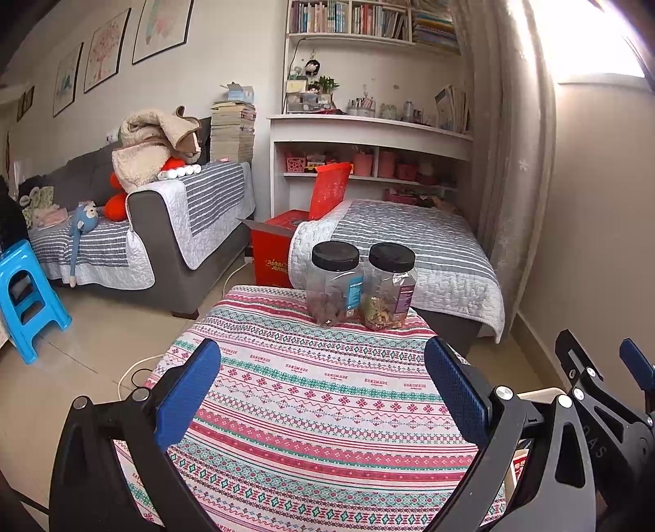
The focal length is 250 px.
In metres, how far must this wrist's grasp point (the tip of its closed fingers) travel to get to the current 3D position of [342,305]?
0.384

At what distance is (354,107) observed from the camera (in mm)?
1131

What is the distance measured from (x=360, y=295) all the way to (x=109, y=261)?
0.942 metres

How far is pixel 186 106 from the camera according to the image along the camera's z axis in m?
1.165

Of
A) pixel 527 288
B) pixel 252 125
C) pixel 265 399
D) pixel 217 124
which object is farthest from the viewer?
pixel 252 125

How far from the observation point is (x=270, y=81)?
3.629 feet

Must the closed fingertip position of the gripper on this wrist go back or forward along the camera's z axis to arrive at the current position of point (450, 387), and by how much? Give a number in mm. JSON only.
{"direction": "back", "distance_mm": 47}

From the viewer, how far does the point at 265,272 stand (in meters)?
1.047

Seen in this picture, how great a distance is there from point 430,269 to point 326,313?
27.3 cm

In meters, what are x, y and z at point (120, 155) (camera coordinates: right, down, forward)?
(-0.702, -0.399, 0.593)

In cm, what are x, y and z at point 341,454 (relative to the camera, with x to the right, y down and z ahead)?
(2.7, 26.1, 28.8)

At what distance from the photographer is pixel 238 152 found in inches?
44.06

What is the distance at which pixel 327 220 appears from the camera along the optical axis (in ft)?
2.367

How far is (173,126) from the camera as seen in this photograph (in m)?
0.740

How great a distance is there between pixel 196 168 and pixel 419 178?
1090mm

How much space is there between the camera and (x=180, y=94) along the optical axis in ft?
3.693

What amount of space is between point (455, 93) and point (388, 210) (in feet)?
2.785

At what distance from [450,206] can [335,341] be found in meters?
0.995

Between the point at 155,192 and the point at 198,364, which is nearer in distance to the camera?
the point at 198,364

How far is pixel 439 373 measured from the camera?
96 millimetres

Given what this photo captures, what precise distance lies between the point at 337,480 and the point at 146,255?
88.0cm

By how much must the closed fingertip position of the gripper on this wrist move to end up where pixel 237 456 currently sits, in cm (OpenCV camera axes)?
(-12.1, 22.9, 14.0)

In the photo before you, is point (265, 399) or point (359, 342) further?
point (359, 342)

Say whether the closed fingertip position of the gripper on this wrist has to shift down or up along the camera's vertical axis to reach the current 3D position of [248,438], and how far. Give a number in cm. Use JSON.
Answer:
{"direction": "down", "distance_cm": 21.2}

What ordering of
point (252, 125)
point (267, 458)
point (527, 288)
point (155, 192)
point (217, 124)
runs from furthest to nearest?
1. point (252, 125)
2. point (217, 124)
3. point (527, 288)
4. point (155, 192)
5. point (267, 458)

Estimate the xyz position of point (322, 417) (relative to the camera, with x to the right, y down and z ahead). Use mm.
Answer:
(0, 228, 345)

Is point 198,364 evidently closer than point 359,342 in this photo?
Yes
